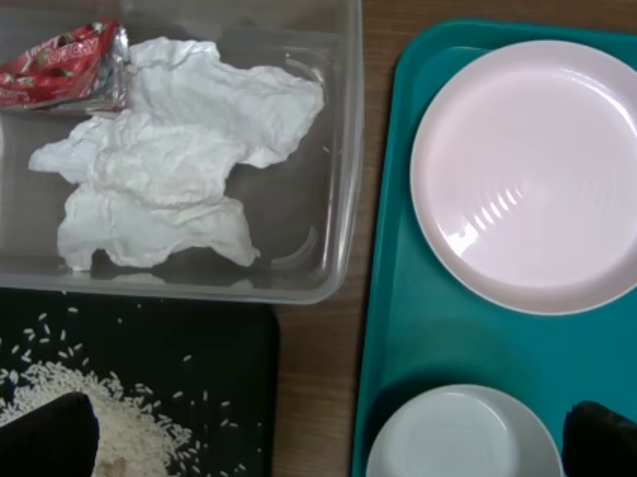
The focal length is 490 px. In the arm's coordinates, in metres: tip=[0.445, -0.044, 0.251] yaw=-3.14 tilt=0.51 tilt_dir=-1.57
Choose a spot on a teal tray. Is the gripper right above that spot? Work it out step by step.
Teal tray: at (613, 357)
Spot straight below the gripper: (329, 314)
Error right in the picture ≈ 0.202 m
Error up in the picture ≈ -0.027 m
Picture right, in the arm's axes = (cos(yaw), sin(yaw)) = (cos(-3.14), sin(-3.14)) = (-1.000, -0.002)
Picture up, in the arm's axes = (-sin(yaw), cos(yaw)) = (0.002, -1.000)
Move = error right × picture right + error up × picture up = 0.202 × (-1.000, -0.002) + (-0.027) × (0.002, -1.000) = (-0.202, 0.027) m
Goal = tip + move = (0.445, -0.044) + (-0.202, 0.027) = (0.243, -0.017) m
Distance to move = √((-0.202)² + 0.027²) = 0.204 m
Lined up (within 0.02 m)? 0.204 ≥ 0.02, so no
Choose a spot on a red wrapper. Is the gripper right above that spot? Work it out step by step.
Red wrapper: at (62, 78)
Spot straight below the gripper: (329, 314)
Error right in the picture ≈ -0.178 m
Error up in the picture ≈ 0.154 m
Picture right, in the arm's axes = (cos(yaw), sin(yaw)) = (cos(-3.14), sin(-3.14)) = (-1.000, -0.002)
Picture up, in the arm's axes = (-sin(yaw), cos(yaw)) = (0.002, -1.000)
Move = error right × picture right + error up × picture up = -0.178 × (-1.000, -0.002) + 0.154 × (0.002, -1.000) = (0.178, -0.154) m
Goal = tip + move = (0.445, -0.044) + (0.178, -0.154) = (0.623, -0.198) m
Distance to move = √(0.178² + (-0.154)²) = 0.235 m
Lined up (within 0.02 m)? 0.235 ≥ 0.02, so no
